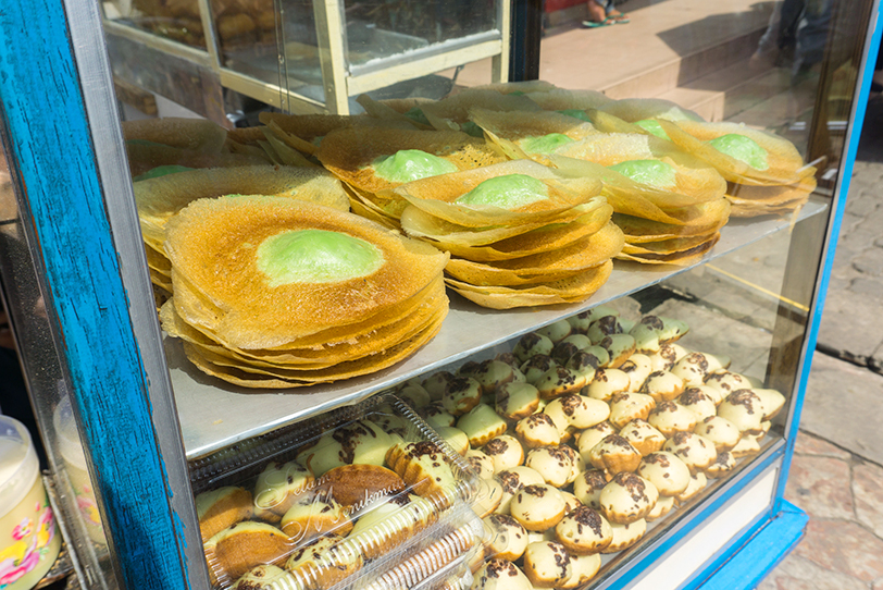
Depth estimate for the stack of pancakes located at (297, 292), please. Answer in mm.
436 millimeters
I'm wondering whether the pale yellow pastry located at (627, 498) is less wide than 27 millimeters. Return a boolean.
false
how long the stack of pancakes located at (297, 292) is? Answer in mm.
165 millimeters
